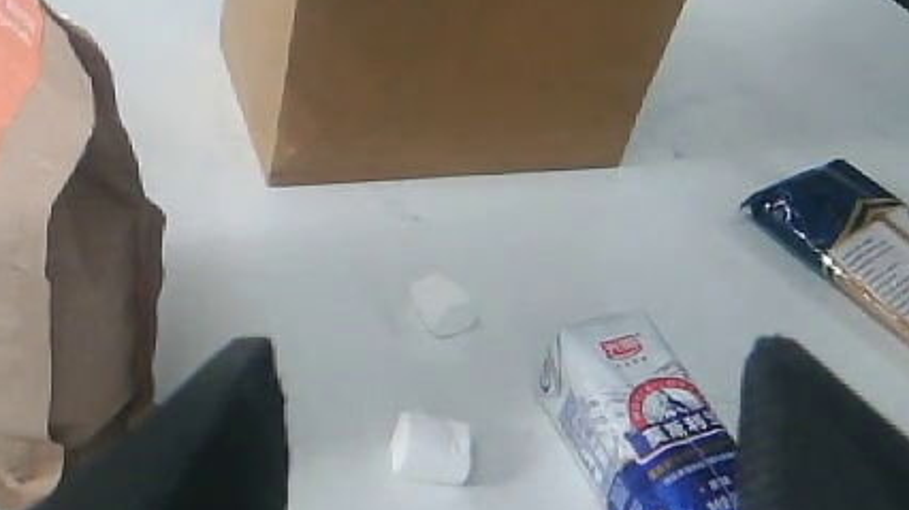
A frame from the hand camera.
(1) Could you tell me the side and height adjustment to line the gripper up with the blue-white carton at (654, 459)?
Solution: Right 5.4 centimeters, down 17.8 centimeters
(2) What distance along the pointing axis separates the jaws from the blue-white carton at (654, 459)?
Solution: 22.0 centimeters
